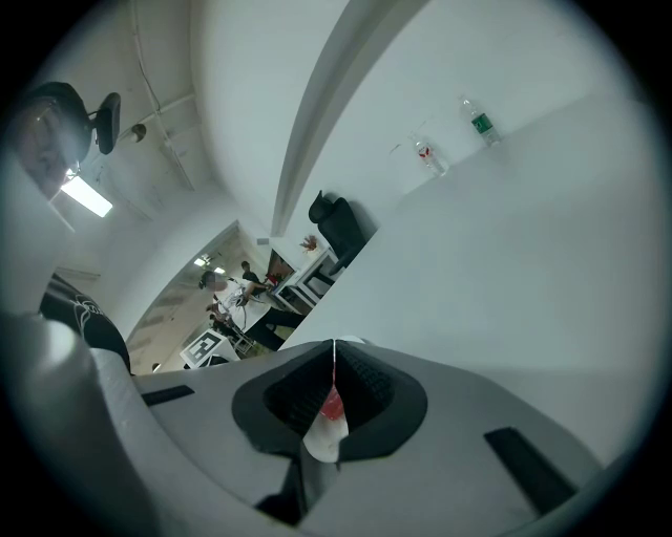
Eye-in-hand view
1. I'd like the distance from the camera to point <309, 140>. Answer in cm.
Maybe 87.7 centimeters.
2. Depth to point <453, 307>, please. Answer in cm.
Depth: 15.1 centimeters.
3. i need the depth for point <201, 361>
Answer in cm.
About 14.7 centimeters from the camera.
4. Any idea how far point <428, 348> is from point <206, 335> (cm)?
About 30.5 centimeters apart.
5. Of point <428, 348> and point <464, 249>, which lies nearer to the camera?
Closer: point <428, 348>
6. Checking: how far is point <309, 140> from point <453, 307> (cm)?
Straight line: 118.1 centimeters.
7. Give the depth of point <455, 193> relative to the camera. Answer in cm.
Somewhere near 34.4 centimeters.
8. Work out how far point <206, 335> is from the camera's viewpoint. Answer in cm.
It's roughly 19.5 centimeters from the lens.
